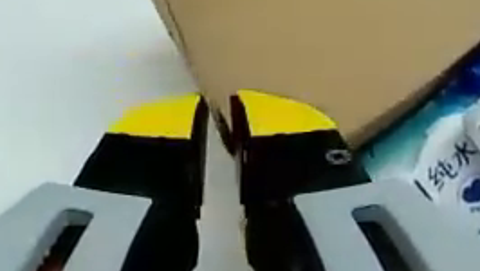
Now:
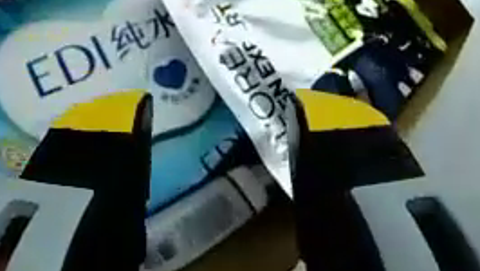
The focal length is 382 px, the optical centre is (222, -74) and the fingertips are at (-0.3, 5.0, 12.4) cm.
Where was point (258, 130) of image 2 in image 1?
out of view
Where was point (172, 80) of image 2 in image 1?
[475, 195]
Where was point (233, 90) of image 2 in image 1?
out of view
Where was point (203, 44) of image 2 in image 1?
out of view
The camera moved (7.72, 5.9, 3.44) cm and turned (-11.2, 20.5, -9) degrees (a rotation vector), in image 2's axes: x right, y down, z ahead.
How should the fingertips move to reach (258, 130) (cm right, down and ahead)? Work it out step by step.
Match in image 1: out of view, so can't triangulate
Depth ≈ 13.2 cm
Right of the camera ≈ 1.4 cm
Down from the camera ≈ 7.9 cm
Offset = (right, down, depth) − fingertips = (1.4, 7.9, 13.2) − (-0.3, 5.0, 12.4) = (1.7, 2.9, 0.8) cm
Would closing now pinch that exact spot? no
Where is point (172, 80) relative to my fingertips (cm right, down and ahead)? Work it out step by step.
Match in image 1: (475, 195)
Lens distortion: too large to triangulate
Depth ≈ 15.7 cm
Right of the camera ≈ -2.2 cm
Down from the camera ≈ 6.8 cm
Offset = (right, down, depth) − fingertips = (-2.2, 6.8, 15.7) − (-0.3, 5.0, 12.4) = (-1.9, 1.8, 3.3) cm
Would closing now pinch that exact spot? no
